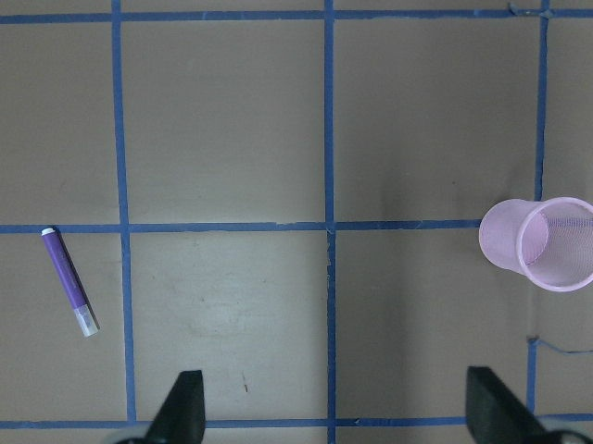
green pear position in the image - not found
